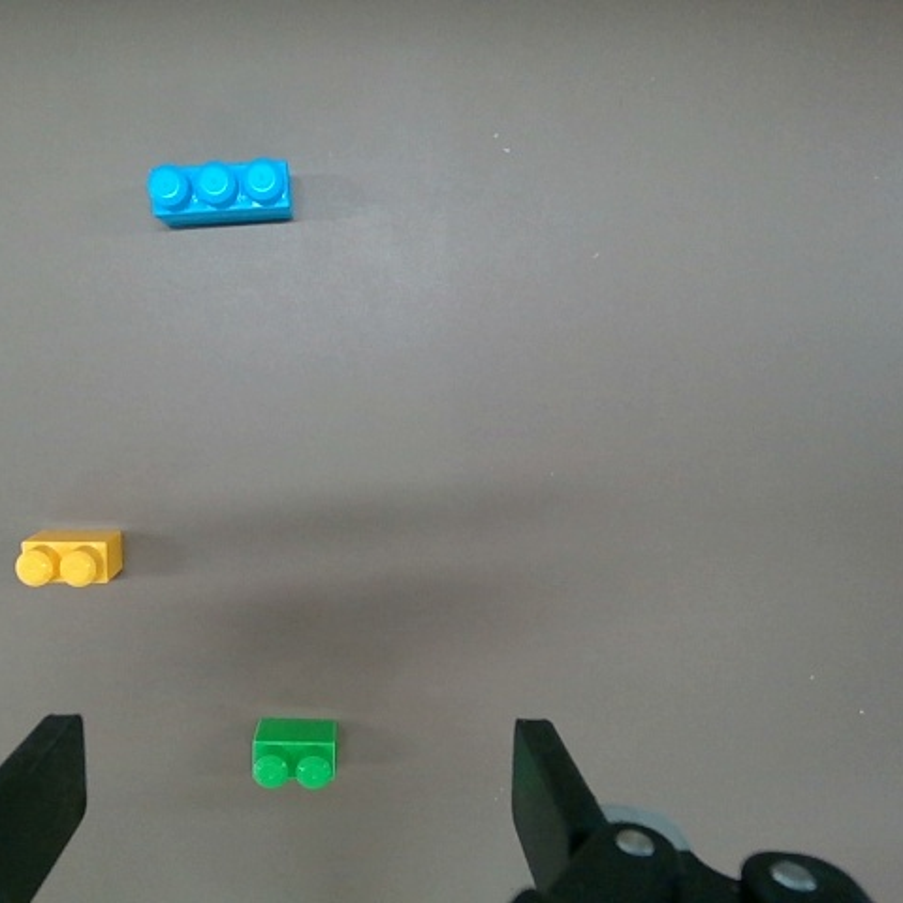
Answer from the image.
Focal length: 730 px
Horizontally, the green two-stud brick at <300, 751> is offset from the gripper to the left.
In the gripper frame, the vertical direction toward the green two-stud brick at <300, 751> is down.
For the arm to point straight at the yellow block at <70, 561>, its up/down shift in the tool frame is 4.2 cm down.
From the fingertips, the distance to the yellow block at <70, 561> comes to 40.4 cm.
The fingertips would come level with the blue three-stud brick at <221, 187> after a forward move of 34.3 cm.
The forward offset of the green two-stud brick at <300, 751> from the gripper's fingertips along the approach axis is 37.2 cm.
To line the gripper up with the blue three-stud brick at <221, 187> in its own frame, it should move 7.5 cm left and 21.5 cm up.
